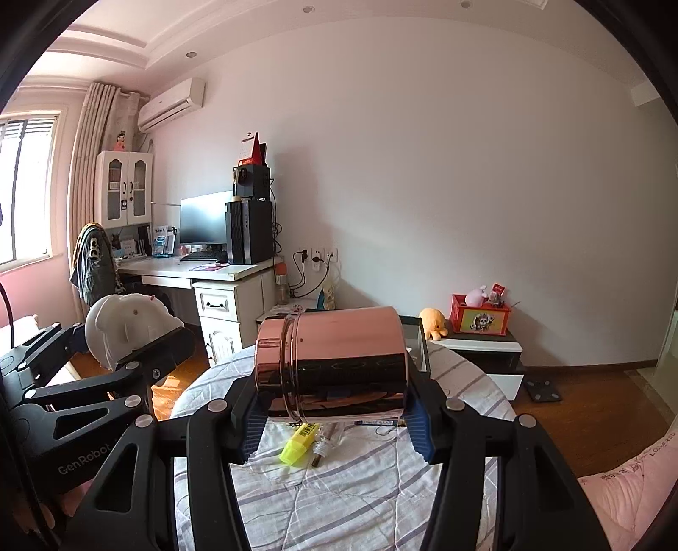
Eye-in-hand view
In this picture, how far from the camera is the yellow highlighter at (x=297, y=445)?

28.1 cm

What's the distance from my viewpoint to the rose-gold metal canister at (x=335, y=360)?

9.3 cm

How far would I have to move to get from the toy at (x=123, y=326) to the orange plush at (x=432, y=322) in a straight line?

133.2 cm

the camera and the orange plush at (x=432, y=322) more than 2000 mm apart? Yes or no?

no

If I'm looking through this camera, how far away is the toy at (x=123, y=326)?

9.8 cm

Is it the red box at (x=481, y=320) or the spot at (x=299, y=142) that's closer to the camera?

the red box at (x=481, y=320)

